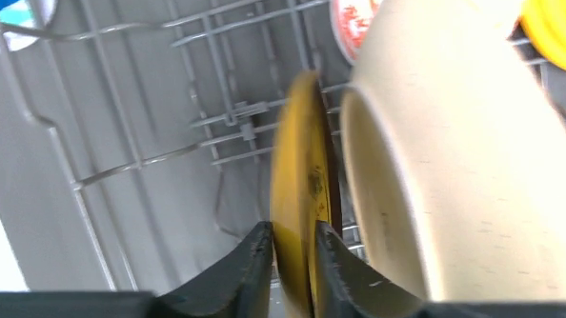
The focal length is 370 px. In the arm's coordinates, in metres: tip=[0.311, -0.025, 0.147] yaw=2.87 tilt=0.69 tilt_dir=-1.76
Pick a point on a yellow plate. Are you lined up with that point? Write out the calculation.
Yellow plate: pixel (305, 191)
Going straight down, the gripper lands at: (292, 230)
Gap right in the picture ≈ 0.006 m
Gap up in the picture ≈ 0.018 m
Picture right, in the arm's axes = (cos(yaw), sin(yaw)) = (cos(2.87), sin(2.87)) = (-0.963, 0.268)
Picture up, in the arm's axes = (-sin(yaw), cos(yaw)) = (-0.268, -0.963)
Move = gap right × picture right + gap up × picture up = 0.006 × (-0.963, 0.268) + 0.018 × (-0.268, -0.963) = (-0.011, -0.016) m
Goal = tip + move = (0.311, -0.025) + (-0.011, -0.016) = (0.300, -0.041) m
Distance to move = √((-0.011)² + (-0.016)²) = 0.019 m
Lined up (within 0.02 m)? 0.019 < 0.02, so yes
